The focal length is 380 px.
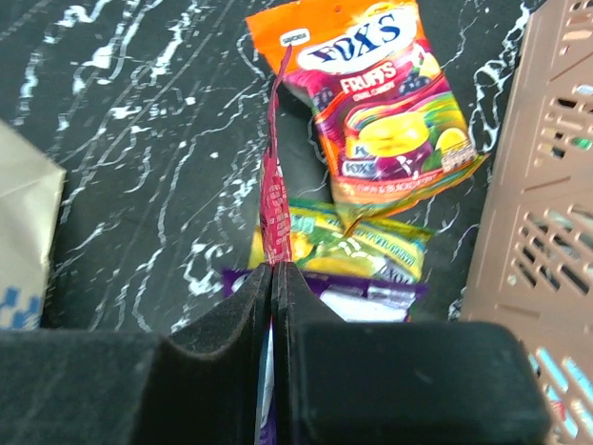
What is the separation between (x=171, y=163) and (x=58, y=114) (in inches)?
3.90

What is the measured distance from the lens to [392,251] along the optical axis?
26.1 cm

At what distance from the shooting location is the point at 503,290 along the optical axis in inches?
9.59

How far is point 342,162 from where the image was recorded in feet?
0.819

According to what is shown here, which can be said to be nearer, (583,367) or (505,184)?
(583,367)

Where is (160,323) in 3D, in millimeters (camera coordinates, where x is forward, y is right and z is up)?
(285, -104, -77)

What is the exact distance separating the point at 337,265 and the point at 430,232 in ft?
0.240

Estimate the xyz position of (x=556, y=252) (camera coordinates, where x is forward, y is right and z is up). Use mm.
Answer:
(205, 143, -16)

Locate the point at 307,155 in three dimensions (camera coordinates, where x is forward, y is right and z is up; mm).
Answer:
(299, 9, 53)

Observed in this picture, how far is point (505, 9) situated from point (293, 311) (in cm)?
34.9

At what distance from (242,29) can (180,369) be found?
31.6 centimetres

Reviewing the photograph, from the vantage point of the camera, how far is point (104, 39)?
0.301 metres

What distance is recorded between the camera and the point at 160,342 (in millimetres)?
39

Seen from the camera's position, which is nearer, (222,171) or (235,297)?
(235,297)

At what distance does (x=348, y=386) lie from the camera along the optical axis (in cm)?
3.1

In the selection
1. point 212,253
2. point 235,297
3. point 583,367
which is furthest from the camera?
point 212,253

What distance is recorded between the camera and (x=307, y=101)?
10.05 inches

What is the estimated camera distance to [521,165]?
0.264 meters

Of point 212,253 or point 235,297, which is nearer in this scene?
point 235,297

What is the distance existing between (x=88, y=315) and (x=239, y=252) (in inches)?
4.90

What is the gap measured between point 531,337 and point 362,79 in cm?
19.7

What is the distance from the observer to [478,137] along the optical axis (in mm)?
304

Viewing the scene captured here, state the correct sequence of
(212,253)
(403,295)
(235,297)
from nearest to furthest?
(235,297), (403,295), (212,253)
